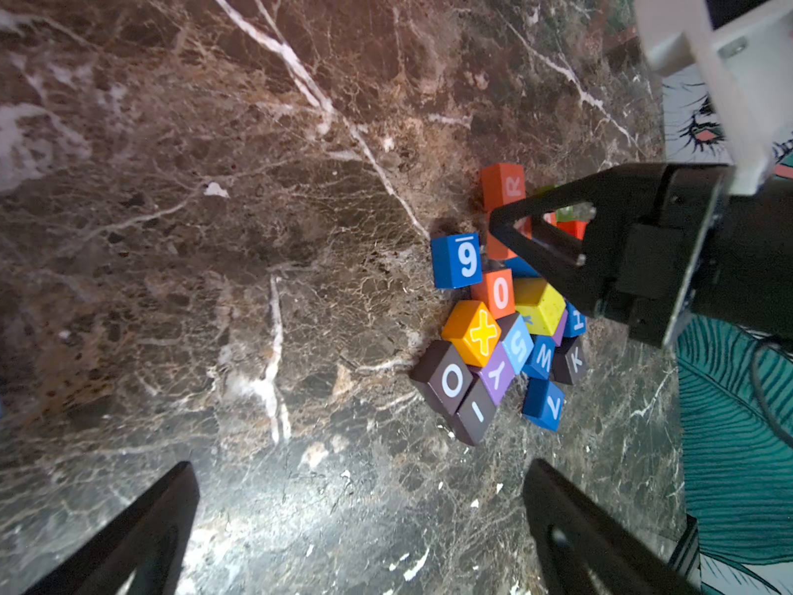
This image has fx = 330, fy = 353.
Operator: Please report the distance between the fingertips and the blue block at pixel (x=543, y=403). (Unit: mm) Digits only.
Robot: 219
